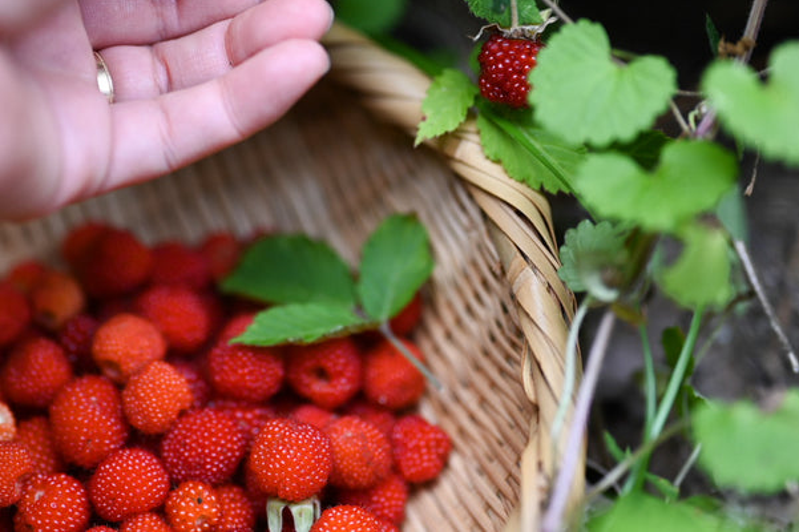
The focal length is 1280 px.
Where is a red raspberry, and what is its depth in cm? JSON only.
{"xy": [87, 420], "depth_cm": 31.8}
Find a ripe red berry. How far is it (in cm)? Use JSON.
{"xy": [289, 460], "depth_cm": 30.2}
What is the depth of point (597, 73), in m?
0.253
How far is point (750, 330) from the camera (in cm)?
36.8
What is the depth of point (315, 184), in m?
0.383
